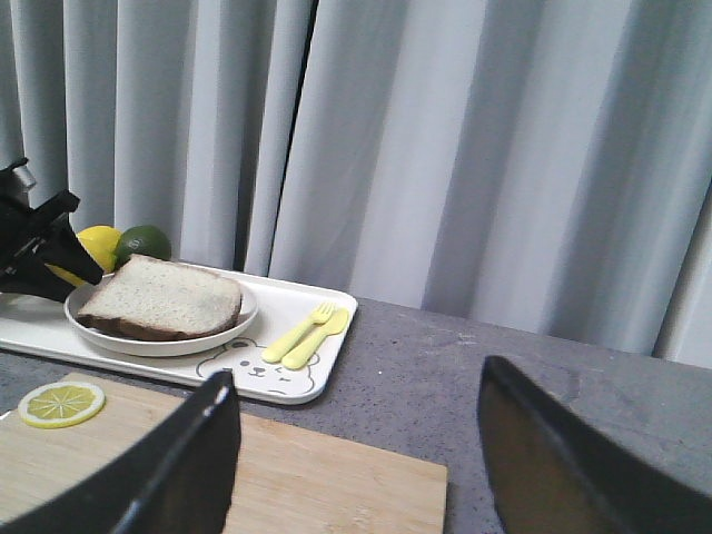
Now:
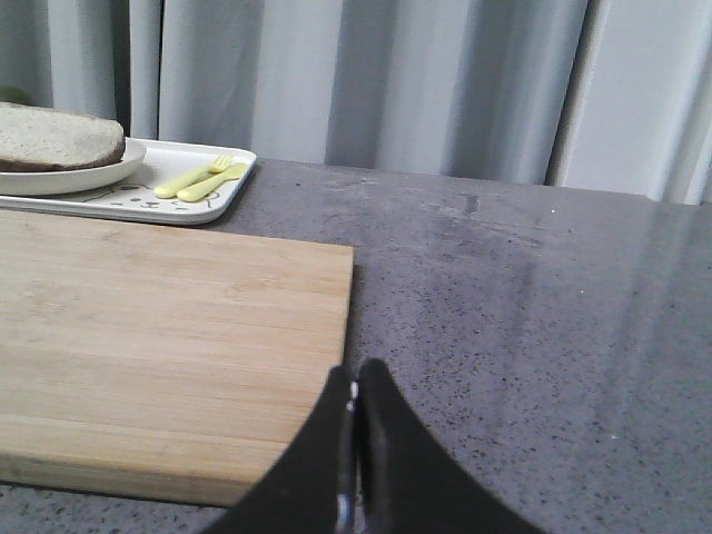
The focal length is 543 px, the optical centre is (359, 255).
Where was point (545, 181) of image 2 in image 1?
[654, 352]
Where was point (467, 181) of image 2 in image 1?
[568, 346]
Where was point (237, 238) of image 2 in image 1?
[335, 444]
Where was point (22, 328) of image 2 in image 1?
out of view
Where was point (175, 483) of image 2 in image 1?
out of view
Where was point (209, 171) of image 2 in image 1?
[313, 323]
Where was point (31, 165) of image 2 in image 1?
[159, 331]
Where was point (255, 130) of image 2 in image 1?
[357, 267]
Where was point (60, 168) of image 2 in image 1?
[184, 336]
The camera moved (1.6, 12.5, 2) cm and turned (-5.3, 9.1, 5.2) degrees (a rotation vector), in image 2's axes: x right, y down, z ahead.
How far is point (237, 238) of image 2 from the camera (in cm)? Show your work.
In image 1: (335, 444)
Lens distortion: small
Corrected for the turn = (335, 444) rotated by (5.3, -9.1, -5.2) degrees = (264, 397)
Disparity in y = 397 - 238 = 159 px
Pixels from centre = 397 - 255 = 142 px
Depth = (focal length * move down - pixels from centre * move ahead) / disparity = (543 * 12.5 - 142 * 2) / 159 = (6787.5 - 284) / 159 = 6503.5 / 159 = 40.9 cm
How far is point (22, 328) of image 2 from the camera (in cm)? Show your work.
In image 1: out of view, so can't triangulate
Estimated depth: about 27.4 cm
